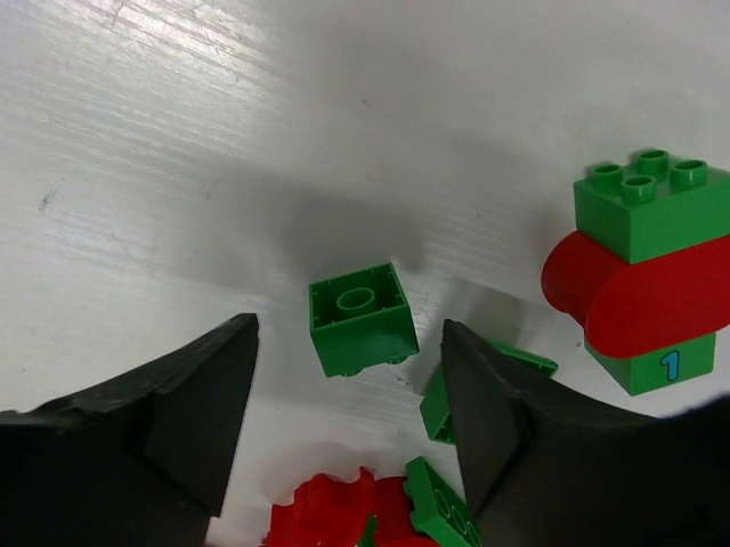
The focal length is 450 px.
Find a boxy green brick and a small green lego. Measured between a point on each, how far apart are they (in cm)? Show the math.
Boxy green brick: pixel (663, 204), depth ≈ 13.1 cm
Small green lego: pixel (361, 321), depth ≈ 13.6 cm
Difference in the image plane ≈ 9.6 cm
Depth difference = 13.6 - 13.1 = 0.5 cm
Total distance = √(difference in the image plane² + depth difference²) = √(9.6² + 0.5²) = 9.6 cm
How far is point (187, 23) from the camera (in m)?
0.123
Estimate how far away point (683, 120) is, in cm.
15.2
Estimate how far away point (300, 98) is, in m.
0.135
